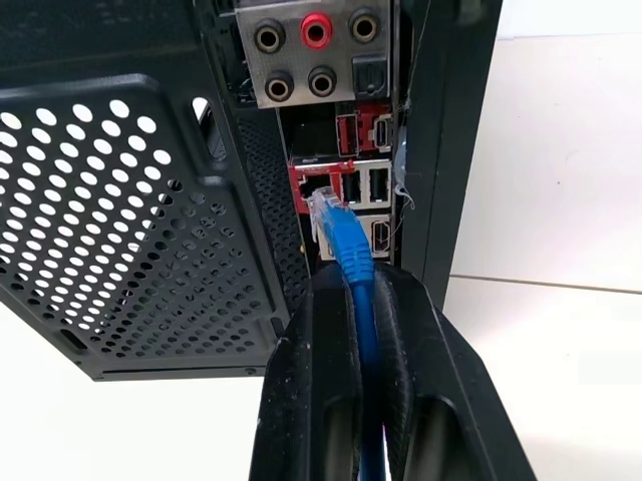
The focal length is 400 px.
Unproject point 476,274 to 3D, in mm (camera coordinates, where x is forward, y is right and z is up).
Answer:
(240, 98, -20)

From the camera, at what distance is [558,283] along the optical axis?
0.757ft

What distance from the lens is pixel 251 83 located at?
4.24 inches

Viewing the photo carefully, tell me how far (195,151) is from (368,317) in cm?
7.6

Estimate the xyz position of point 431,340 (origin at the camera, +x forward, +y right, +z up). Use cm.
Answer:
(6.4, 1.9, -1.6)

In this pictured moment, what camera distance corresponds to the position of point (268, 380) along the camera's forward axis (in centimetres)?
6.3

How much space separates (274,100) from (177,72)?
2.6 cm

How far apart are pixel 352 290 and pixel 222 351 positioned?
5.45 inches

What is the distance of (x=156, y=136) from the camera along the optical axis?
116 mm

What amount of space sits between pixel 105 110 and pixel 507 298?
22.2 centimetres

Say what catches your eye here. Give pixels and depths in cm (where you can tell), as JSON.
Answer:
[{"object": "blue ethernet cable", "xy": [351, 255]}, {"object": "red-framed port", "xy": [309, 185], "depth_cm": 13.2}]

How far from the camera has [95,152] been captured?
0.12 m

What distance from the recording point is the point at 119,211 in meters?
0.13

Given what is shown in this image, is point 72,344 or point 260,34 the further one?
point 72,344

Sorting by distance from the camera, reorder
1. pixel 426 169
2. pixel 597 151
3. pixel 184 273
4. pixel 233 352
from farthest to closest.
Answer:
1. pixel 597 151
2. pixel 233 352
3. pixel 184 273
4. pixel 426 169

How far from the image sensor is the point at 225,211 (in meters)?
0.14

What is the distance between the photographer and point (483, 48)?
0.10 meters

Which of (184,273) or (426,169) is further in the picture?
(184,273)
